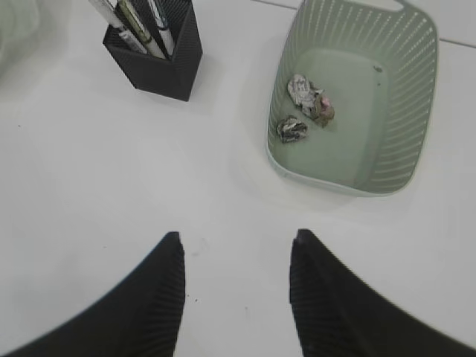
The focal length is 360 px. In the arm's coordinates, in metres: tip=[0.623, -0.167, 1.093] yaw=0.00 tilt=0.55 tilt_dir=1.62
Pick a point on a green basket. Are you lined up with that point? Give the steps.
Green basket: pixel (416, 82)
Spot straight below the gripper: (238, 218)
Offset right in the picture ≈ 0.198 m
Offset up in the picture ≈ 0.147 m
Picture right, in the arm's axes = (cos(yaw), sin(yaw)) = (cos(0.00), sin(0.00)) = (1.000, 0.000)
Picture up, in the arm's axes = (-sin(yaw), cos(yaw)) = (0.000, 1.000)
Move = offset right · picture right + offset up · picture up = 0.198 · (1.000, 0.000) + 0.147 · (0.000, 1.000) = (0.198, 0.147) m
New position = tip + move = (0.623, -0.167) + (0.198, 0.147) = (0.821, -0.020) m
Distance to move = √(0.198² + 0.147²) = 0.247 m
Lined up (within 0.02 m)? 0.247 ≥ 0.02, so no
